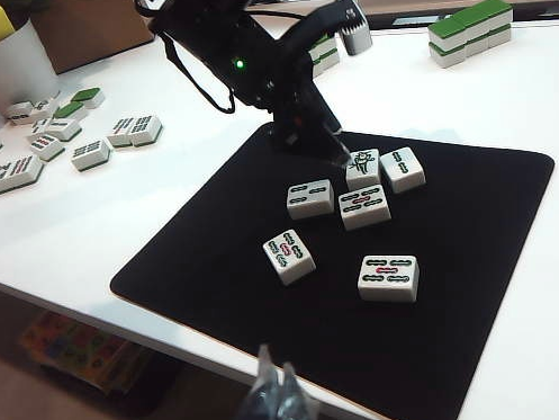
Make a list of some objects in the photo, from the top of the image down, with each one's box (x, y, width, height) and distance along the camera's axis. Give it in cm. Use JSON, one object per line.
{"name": "white mahjong tile", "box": [128, 115, 34, 31], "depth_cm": 71.6}
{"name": "white mahjong tile", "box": [107, 117, 28, 31], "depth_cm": 73.2}
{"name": "white mahjong tile", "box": [44, 118, 37, 24], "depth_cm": 80.3}
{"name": "white mahjong tile", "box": [29, 134, 35, 27], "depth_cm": 76.8}
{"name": "white mahjong tile", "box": [71, 140, 39, 31], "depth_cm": 71.1}
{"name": "white mahjong tile", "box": [380, 148, 46, 46], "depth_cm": 48.7}
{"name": "white mahjong tile", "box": [345, 149, 35, 41], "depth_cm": 50.6}
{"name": "white mahjong tile", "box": [287, 179, 47, 41], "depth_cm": 49.6}
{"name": "white mahjong tile", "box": [339, 185, 52, 46], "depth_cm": 46.8}
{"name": "white mahjong tile", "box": [262, 230, 54, 56], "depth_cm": 44.4}
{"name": "white mahjong tile", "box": [358, 256, 62, 46], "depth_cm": 39.8}

